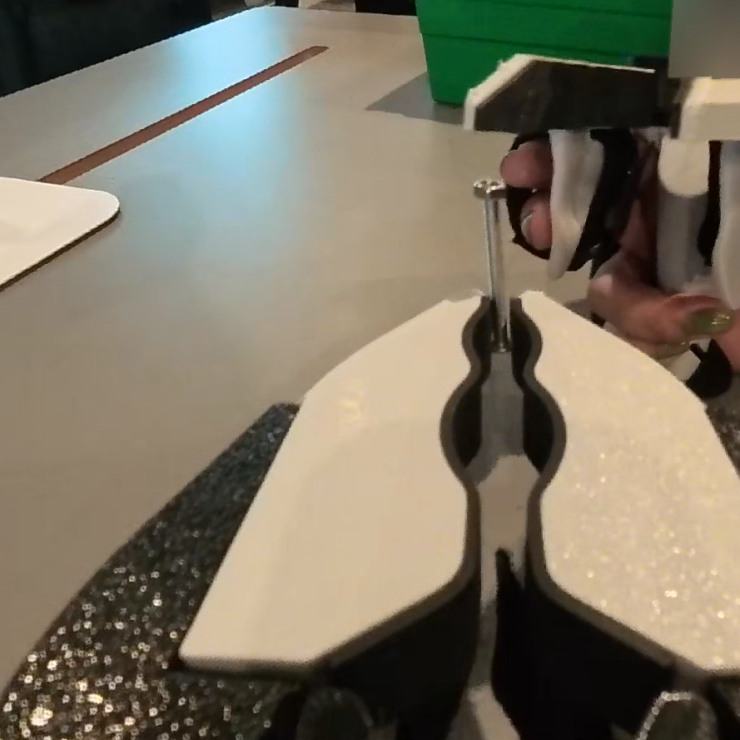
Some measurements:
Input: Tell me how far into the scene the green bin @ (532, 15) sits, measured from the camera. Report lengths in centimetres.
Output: About 43.0 centimetres from the camera.
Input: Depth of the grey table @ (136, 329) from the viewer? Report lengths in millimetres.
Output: Somewhere near 314 millimetres.
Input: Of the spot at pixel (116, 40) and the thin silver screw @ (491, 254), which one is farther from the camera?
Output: The spot at pixel (116, 40), I'd say.
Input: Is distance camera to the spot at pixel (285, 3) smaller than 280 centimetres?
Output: yes
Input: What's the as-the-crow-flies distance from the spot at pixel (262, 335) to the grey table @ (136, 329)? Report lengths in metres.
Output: Just about 0.055 metres.
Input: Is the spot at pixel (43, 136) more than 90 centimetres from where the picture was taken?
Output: no
